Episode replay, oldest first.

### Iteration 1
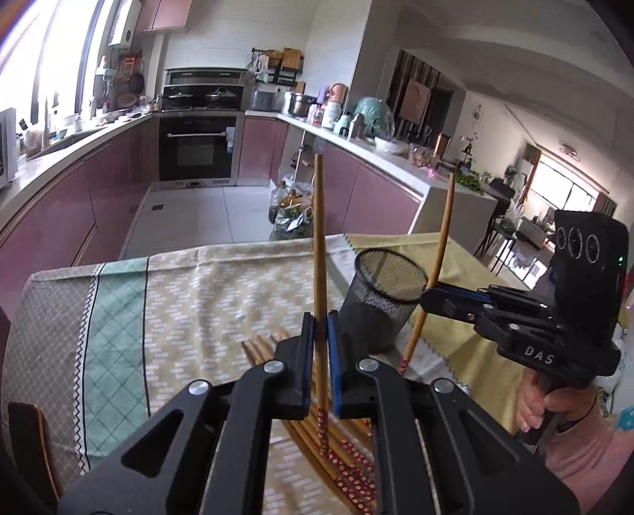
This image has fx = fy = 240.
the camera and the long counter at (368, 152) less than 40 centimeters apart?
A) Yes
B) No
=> B
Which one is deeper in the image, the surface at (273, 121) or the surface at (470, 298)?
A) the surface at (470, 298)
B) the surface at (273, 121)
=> B

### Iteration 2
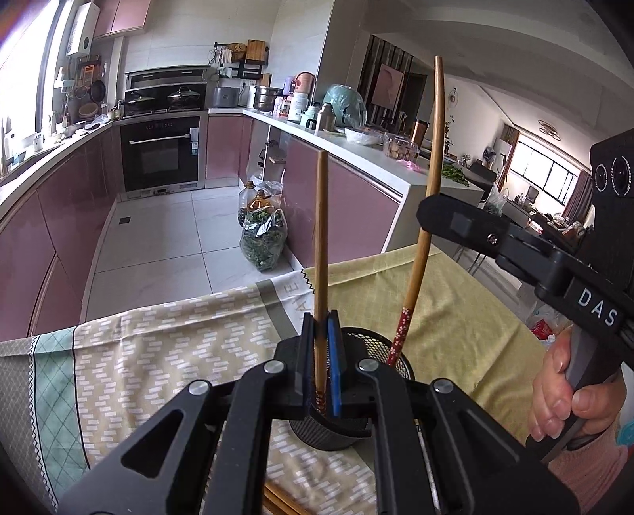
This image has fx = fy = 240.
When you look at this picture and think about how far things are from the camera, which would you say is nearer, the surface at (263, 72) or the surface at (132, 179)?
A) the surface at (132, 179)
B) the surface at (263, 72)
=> A
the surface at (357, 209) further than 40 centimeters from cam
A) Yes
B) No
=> A

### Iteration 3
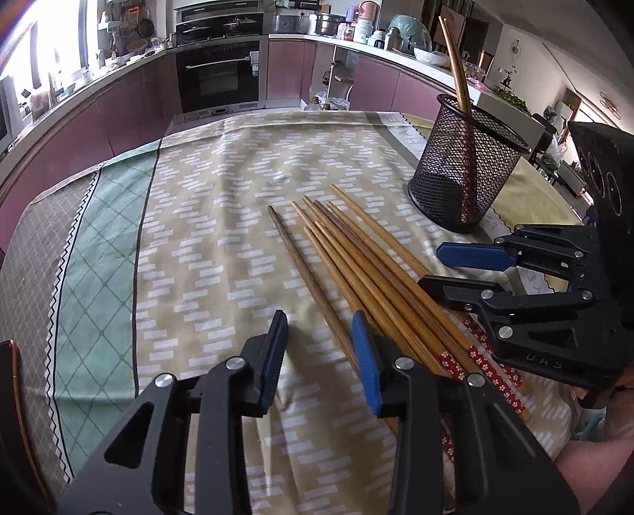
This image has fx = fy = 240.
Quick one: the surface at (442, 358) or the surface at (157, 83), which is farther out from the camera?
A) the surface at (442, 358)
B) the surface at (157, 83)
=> B
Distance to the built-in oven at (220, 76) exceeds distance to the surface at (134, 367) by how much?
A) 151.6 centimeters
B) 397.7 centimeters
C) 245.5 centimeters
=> A
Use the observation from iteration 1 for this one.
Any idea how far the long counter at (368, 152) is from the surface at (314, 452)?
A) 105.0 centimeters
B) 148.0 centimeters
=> A
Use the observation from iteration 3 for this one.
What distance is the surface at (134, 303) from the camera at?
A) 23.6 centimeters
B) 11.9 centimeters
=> B
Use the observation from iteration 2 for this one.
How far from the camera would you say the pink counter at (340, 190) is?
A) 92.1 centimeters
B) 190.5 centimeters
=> A
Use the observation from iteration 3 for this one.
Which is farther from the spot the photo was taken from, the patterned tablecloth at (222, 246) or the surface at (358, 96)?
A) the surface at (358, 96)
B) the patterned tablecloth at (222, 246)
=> A
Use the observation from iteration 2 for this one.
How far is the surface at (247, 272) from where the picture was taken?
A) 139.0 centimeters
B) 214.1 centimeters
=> A
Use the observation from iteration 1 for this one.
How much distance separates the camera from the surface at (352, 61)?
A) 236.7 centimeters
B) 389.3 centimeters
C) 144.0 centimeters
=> C
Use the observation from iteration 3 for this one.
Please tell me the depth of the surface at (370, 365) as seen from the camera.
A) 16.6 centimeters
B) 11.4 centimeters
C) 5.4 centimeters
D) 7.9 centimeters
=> D
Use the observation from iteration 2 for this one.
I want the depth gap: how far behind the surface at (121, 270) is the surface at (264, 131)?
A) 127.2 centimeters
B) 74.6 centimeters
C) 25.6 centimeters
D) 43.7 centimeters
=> D
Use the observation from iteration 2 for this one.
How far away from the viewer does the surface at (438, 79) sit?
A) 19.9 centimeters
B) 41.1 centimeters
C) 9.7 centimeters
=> C
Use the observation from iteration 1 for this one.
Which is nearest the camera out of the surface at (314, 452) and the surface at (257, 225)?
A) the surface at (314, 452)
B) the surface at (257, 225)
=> A
